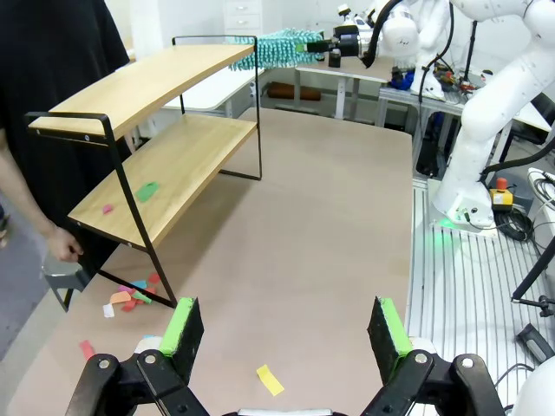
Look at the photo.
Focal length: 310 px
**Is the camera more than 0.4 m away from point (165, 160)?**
Yes.

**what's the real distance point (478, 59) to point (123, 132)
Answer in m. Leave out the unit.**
3.259

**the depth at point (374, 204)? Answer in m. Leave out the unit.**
0.733

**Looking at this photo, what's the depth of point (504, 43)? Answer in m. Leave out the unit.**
2.185

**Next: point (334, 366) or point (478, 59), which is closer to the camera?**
point (334, 366)

